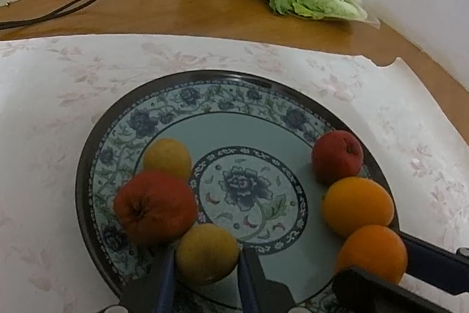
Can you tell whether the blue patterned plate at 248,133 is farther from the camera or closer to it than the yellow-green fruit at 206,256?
farther

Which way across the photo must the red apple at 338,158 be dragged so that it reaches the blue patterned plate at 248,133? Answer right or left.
left

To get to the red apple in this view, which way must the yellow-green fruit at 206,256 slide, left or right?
right

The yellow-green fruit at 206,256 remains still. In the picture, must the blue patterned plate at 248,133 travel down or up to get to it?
down

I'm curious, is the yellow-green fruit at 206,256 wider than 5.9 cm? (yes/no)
no

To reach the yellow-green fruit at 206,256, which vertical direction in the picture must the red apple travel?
down

